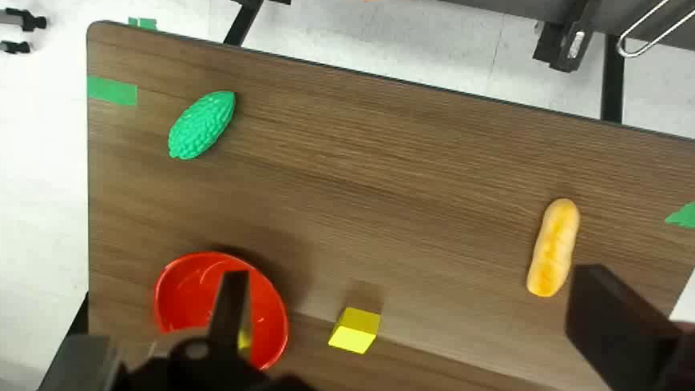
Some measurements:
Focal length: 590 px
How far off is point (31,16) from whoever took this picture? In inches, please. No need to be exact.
It's about 51 in away.
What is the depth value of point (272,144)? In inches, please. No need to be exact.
About 24 in.
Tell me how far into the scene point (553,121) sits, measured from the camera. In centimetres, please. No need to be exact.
Depth: 54 cm.
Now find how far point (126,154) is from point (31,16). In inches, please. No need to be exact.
About 35 in apart.
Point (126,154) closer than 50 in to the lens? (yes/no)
yes
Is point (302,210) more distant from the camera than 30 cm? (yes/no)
yes
